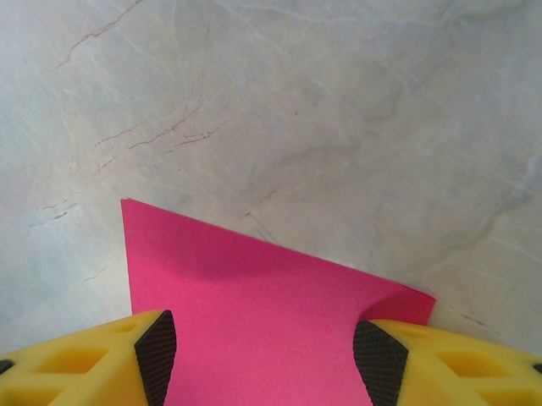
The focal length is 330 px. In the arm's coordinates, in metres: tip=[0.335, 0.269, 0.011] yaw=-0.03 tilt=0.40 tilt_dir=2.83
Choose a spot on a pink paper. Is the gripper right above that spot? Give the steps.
Pink paper: at (266, 313)
Spot straight below the gripper: (280, 315)
Offset right in the image ≈ -0.004 m
Offset up in the image ≈ 0.000 m
Image right, in the arm's axes = (cos(yaw), sin(yaw)) = (cos(-0.03), sin(-0.03)) = (1.000, -0.030)
Image up, in the arm's axes = (-sin(yaw), cos(yaw)) = (0.030, 1.000)
Move = offset right × image right + offset up × image up = -0.004 × (1.000, -0.030) + 0.000 × (0.030, 1.000) = (-0.004, 0.000) m
Goal = tip + move = (0.335, 0.269) + (-0.004, 0.000) = (0.331, 0.269) m
Length of the move = √((-0.004)² + 0.000²) = 0.004 m
Lined up (within 0.02 m)? 0.004 < 0.02, so yes
